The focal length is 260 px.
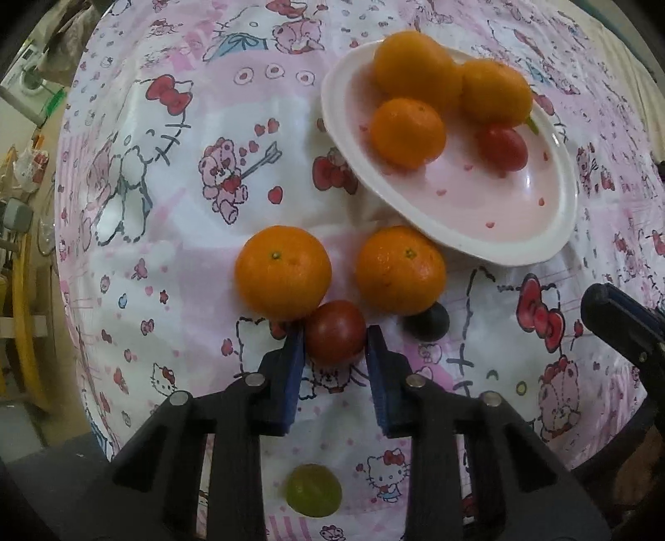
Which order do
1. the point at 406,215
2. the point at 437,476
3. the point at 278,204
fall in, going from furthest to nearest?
the point at 278,204
the point at 406,215
the point at 437,476

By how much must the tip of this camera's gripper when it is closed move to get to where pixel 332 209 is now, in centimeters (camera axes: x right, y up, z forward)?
(0.0, 6.5, 0.3)

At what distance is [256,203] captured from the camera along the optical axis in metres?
0.13

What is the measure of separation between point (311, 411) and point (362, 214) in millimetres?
107

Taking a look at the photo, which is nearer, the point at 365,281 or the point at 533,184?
the point at 365,281

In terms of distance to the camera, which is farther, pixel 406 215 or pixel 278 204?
pixel 278 204

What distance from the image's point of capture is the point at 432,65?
110mm

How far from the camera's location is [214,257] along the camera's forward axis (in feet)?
0.41

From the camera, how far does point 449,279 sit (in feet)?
0.44

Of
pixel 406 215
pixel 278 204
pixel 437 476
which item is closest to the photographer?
pixel 437 476

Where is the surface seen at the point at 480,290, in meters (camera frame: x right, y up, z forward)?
(0.087, -0.014, 0.134)

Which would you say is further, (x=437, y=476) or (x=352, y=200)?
(x=352, y=200)

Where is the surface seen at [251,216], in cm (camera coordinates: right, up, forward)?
(-4.5, 2.7, 13.1)

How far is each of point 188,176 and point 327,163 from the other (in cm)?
8.1

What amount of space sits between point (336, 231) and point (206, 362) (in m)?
0.10

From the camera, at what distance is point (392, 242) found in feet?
0.36

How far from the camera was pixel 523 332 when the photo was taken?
0.414 ft

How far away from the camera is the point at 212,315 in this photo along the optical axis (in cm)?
12.0

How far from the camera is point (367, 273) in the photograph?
11.3 cm

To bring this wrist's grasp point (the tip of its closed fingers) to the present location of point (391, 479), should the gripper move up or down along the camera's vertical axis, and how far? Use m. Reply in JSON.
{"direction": "down", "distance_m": 0.085}

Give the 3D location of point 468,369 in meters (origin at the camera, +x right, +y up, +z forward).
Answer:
(0.077, -0.059, 0.125)

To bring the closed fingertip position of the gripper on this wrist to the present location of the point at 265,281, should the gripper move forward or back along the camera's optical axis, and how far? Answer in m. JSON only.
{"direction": "back", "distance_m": 0.027}

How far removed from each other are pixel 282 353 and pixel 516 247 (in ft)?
0.43

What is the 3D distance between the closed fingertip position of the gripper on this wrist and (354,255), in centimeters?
4.2

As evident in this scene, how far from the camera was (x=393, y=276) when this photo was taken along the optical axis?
0.11 meters

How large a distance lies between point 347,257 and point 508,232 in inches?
3.98

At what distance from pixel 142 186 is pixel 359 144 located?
128mm
